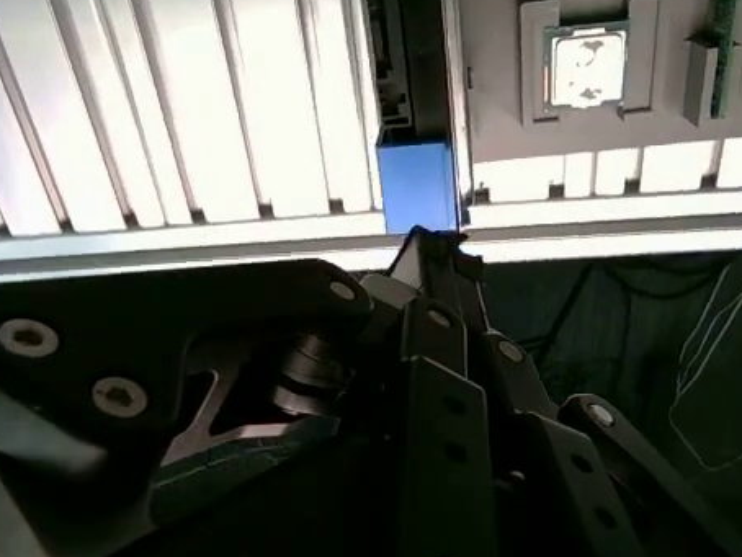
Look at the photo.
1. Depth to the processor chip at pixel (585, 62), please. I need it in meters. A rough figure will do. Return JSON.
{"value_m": 0.29}
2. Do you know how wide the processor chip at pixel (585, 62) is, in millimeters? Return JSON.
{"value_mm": 34}
